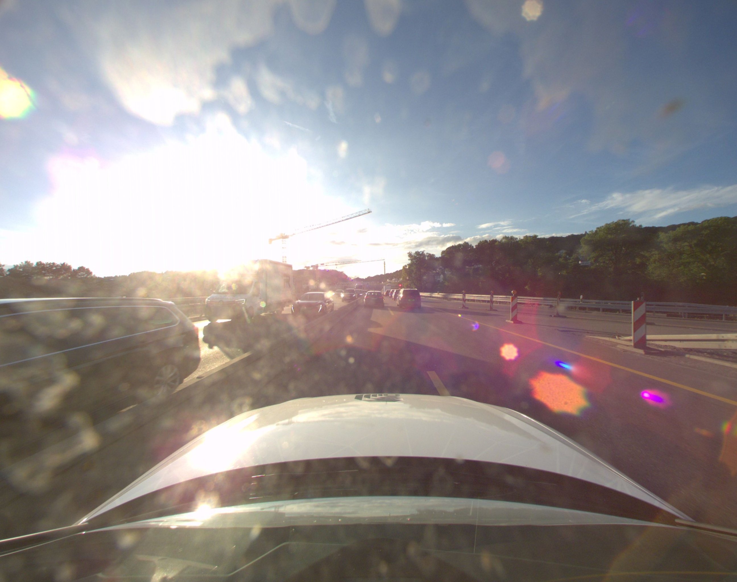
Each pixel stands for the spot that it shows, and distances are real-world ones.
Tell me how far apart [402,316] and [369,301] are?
6.78 metres

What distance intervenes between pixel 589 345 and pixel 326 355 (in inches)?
264

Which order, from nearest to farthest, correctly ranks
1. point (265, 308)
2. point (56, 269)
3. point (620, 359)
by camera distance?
point (620, 359) → point (265, 308) → point (56, 269)

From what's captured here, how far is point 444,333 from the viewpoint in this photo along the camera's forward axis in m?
9.47

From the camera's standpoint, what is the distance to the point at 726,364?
5.15m

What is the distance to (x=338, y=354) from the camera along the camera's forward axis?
6.47 m

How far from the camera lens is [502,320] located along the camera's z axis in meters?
13.2

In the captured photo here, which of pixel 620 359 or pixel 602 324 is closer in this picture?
pixel 620 359

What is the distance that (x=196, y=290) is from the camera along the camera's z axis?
31690 mm

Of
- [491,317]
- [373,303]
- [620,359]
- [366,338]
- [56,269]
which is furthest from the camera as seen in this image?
[56,269]

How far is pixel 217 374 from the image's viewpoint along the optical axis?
10.3 feet

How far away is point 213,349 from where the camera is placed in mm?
4758

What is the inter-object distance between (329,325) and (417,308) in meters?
11.7

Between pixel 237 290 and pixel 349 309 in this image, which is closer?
pixel 237 290

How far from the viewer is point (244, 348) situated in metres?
7.28

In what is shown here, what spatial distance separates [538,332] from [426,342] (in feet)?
14.3

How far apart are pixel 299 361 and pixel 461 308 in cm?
1809

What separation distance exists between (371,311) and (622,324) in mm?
12783

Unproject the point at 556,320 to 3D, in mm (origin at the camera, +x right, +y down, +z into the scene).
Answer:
(8938, 1484, 13519)

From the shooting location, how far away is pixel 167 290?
84.7 feet

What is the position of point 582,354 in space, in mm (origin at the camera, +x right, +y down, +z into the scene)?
(4595, 1423, 6065)

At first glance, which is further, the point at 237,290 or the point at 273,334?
the point at 237,290

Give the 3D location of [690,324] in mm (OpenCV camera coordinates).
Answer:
(14561, 1573, 12663)
